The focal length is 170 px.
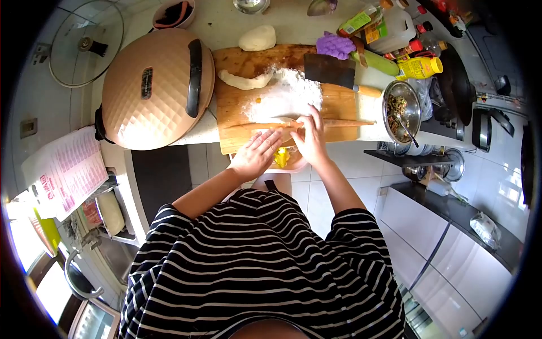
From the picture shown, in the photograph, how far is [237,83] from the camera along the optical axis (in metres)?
0.396

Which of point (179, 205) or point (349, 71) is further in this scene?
point (349, 71)

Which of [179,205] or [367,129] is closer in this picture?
[179,205]

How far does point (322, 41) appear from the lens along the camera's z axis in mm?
379

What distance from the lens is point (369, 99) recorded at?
47.4 cm

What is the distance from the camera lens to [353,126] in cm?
46.5

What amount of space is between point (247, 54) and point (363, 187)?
160.3 centimetres

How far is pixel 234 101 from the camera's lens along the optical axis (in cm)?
42.8

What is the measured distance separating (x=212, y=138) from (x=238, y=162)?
118 mm

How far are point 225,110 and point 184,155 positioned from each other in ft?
2.841

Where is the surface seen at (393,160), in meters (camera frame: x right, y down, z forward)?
(0.644, -0.022, 0.709)

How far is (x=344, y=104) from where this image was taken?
0.456 meters

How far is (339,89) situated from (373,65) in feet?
0.558

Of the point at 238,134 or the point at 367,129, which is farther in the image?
the point at 367,129

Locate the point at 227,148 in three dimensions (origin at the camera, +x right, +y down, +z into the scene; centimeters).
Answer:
(-10.8, -4.4, 46.3)

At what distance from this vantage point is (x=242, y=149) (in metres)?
0.421

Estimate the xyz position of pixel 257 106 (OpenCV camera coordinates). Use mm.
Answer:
(-25, -152, 438)

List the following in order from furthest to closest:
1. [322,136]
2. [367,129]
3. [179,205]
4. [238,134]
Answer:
[367,129] > [238,134] > [322,136] > [179,205]

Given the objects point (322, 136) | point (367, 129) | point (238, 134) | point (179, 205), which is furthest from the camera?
point (367, 129)

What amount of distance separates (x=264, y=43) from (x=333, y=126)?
11.50 inches

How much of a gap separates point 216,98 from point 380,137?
1.814ft

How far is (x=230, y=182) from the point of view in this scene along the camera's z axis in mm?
387

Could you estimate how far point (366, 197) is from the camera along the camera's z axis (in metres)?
1.513
